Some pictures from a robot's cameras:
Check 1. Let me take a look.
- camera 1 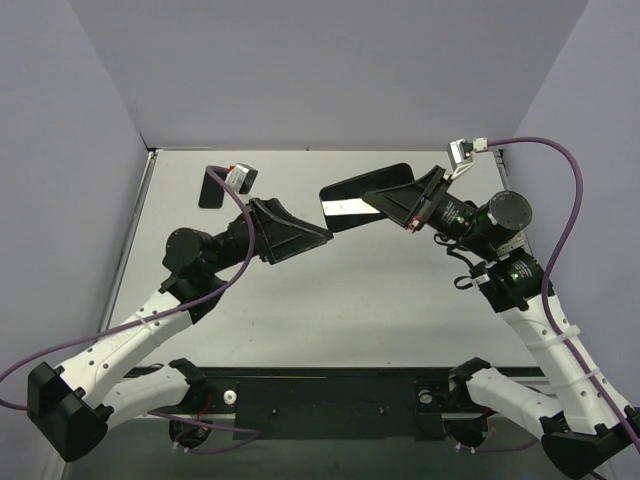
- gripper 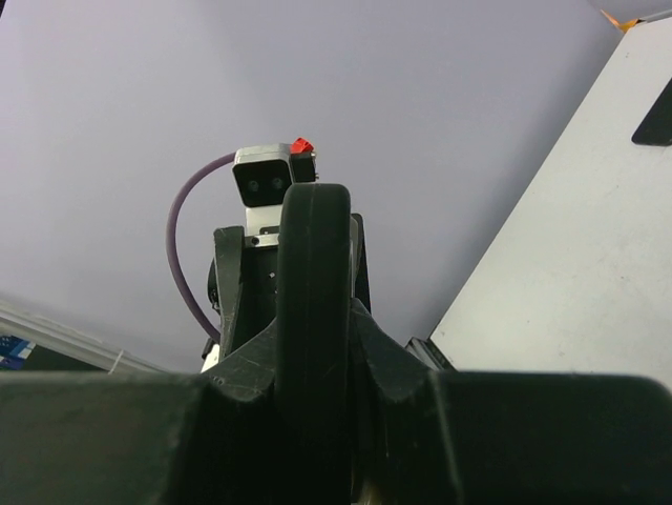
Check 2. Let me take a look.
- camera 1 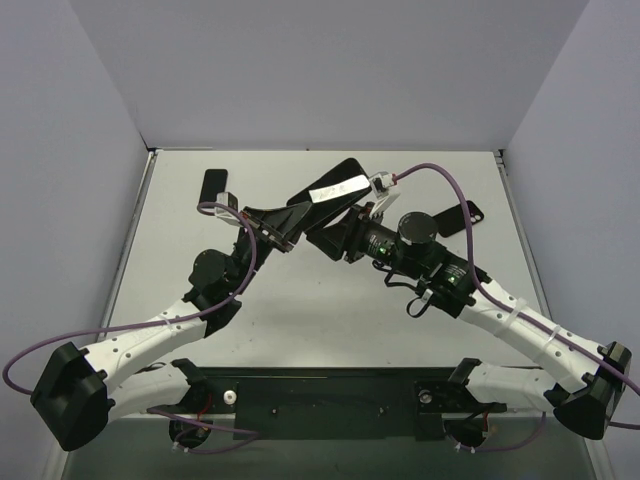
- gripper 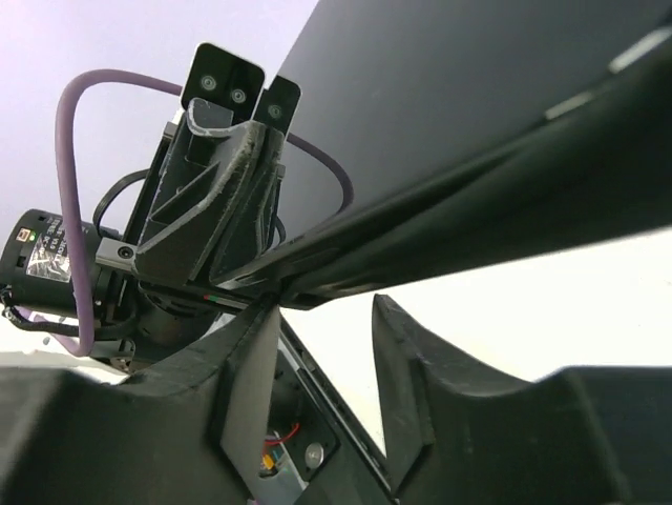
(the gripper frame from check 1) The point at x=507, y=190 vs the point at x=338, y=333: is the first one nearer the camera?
no
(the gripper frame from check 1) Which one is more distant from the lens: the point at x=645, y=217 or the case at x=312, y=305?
point at x=645, y=217
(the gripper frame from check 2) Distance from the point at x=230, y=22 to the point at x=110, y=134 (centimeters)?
23.5
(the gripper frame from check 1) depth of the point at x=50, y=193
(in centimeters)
69.6
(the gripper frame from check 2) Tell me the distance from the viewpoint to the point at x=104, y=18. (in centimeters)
52.0
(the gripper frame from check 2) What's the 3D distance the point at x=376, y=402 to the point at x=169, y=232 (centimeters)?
42.7
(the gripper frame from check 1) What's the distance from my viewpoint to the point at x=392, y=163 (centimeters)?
79.2
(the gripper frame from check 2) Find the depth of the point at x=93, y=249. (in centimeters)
23.4
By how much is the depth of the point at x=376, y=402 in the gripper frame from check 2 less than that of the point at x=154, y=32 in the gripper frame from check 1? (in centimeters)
15.6
